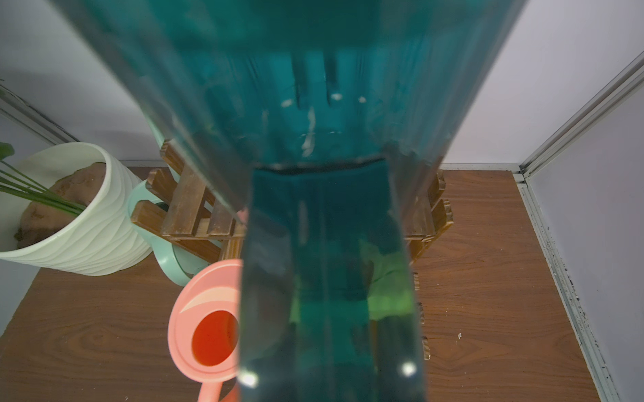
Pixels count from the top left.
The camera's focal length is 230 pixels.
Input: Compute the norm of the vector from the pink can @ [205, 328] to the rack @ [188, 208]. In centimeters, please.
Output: approximately 11.7 centimeters
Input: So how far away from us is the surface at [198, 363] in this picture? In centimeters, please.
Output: approximately 19.7 centimeters
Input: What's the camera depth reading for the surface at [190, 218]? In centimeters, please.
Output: approximately 25.2 centimeters
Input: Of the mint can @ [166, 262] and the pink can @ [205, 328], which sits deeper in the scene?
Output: the mint can
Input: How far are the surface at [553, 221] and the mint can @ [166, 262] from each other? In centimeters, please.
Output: approximately 81.4 centimeters
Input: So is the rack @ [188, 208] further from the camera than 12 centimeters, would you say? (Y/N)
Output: Y
